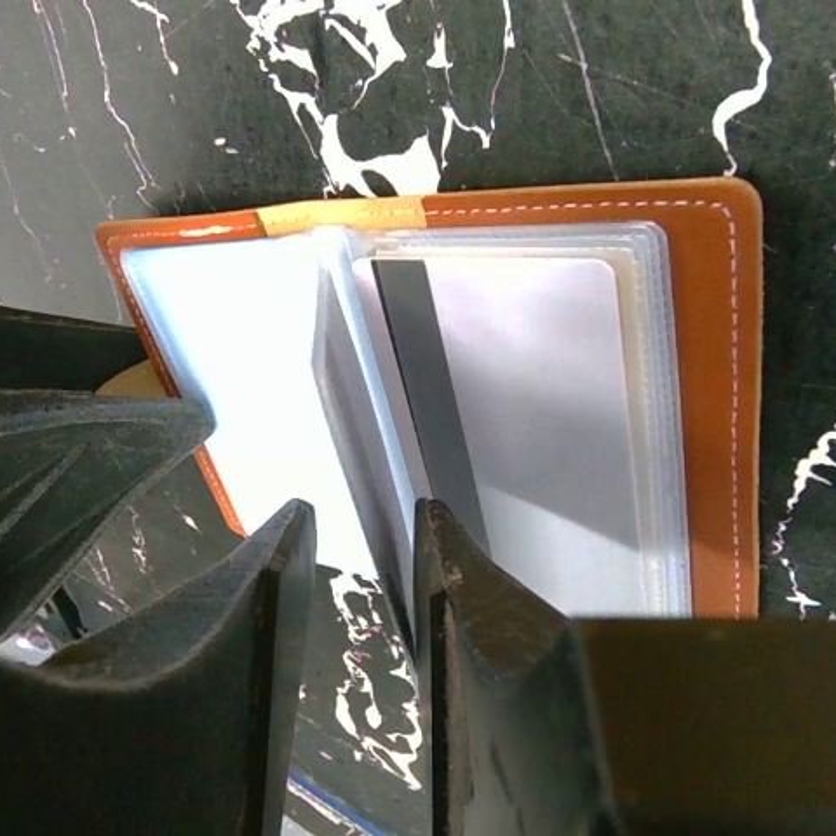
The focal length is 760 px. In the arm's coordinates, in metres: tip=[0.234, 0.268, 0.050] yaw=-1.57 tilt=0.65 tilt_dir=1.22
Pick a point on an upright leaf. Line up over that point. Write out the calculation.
Upright leaf: at (343, 401)
Where the gripper would land: (430, 445)
Gap right in the picture: about -0.014 m
Gap up in the picture: about 0.013 m
Picture right, in the arm's axes = (cos(yaw), sin(yaw)) = (cos(-1.57), sin(-1.57)) = (0.001, -1.000)
Picture up, in the arm's axes = (-sin(yaw), cos(yaw)) = (1.000, 0.001)
Move = gap right * picture right + gap up * picture up = -0.014 * (0.001, -1.000) + 0.013 * (1.000, 0.001) = (0.013, 0.014) m
Target = tip + move = (0.234, 0.268) + (0.013, 0.014) = (0.247, 0.282) m
Distance to move = sqrt(0.013^2 + 0.014^2) = 0.019 m
Lined up before the move (within 0.02 m)? 0.019 < 0.02, so yes
